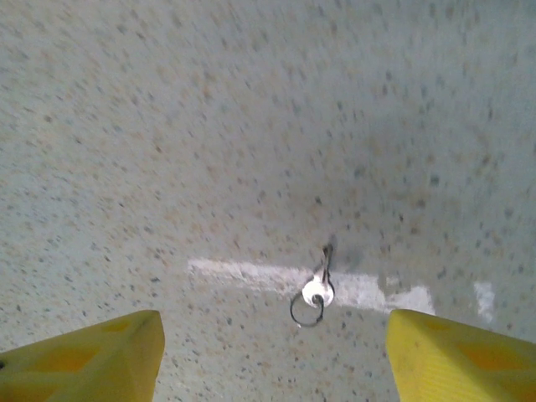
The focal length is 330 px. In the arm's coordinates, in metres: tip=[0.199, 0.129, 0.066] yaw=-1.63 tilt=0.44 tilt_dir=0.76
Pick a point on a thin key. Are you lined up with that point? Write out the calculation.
Thin key: pixel (319, 280)
Going straight down, the gripper lands at: (316, 259)
Offset right in the image ≈ 0.002 m
Offset up in the image ≈ -0.010 m
Image right, in the arm's axes = (cos(yaw), sin(yaw)) = (cos(-1.63), sin(-1.63)) = (-0.059, -0.998)
Image up, in the arm's axes = (-sin(yaw), cos(yaw)) = (0.998, -0.059)
Move = offset right × image right + offset up × image up = 0.002 × (-0.059, -0.998) + (-0.010) × (0.998, -0.059) = (-0.010, -0.001) m
Target = tip + move = (0.199, 0.129) + (-0.010, -0.001) = (0.189, 0.128) m
Length of the move = √((-0.010)² + (-0.001)²) = 0.010 m
Lined up (within 0.02 m)? 0.010 < 0.02, so yes
